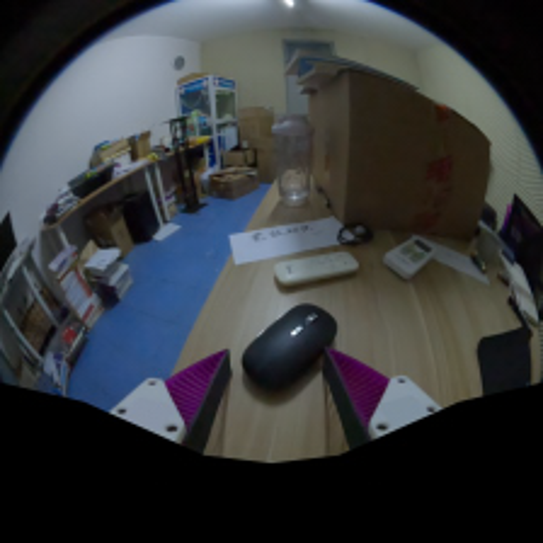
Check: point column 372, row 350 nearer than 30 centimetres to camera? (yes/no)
yes
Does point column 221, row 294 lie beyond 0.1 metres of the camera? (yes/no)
yes
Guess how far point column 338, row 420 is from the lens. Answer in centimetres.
14.4 centimetres
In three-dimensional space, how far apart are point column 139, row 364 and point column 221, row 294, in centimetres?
100.6 centimetres
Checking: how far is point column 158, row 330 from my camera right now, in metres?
1.065 metres
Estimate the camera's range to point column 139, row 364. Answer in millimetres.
885 millimetres
